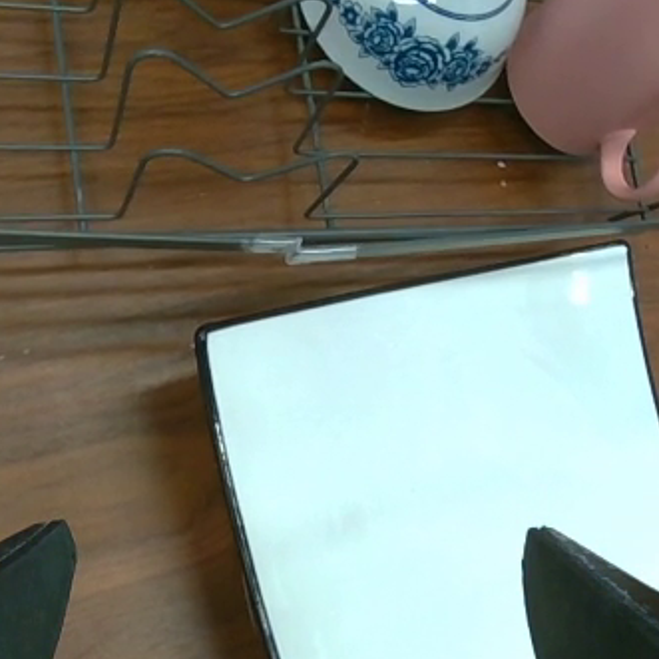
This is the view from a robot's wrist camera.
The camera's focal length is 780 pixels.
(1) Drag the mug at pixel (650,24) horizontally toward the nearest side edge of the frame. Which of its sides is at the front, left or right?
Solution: right
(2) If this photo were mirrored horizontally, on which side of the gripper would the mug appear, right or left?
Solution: left
